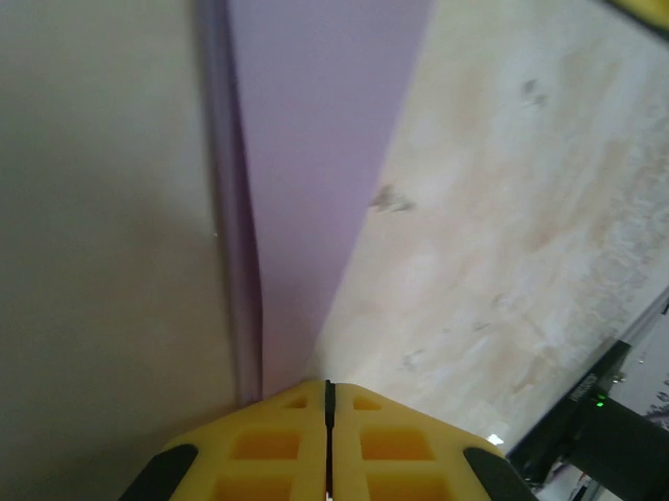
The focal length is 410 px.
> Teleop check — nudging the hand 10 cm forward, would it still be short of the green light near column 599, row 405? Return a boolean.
True
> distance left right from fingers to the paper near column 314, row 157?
Looks like 0.3 cm left.
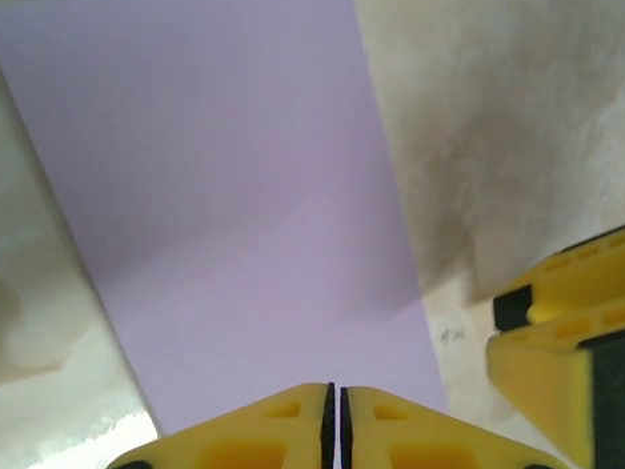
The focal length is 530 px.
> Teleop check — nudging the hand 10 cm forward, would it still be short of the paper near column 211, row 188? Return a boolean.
False
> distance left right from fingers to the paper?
Looks like 3.3 cm left.
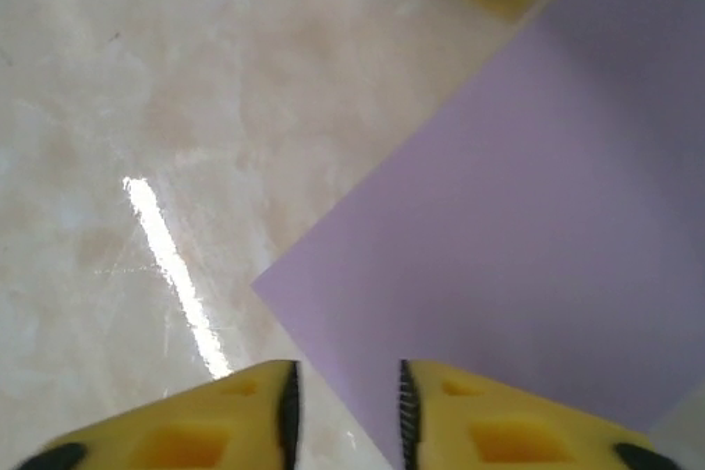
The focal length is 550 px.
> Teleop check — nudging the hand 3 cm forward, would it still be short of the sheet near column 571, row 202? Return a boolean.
True
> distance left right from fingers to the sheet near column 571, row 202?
Looks like 6.3 cm right.
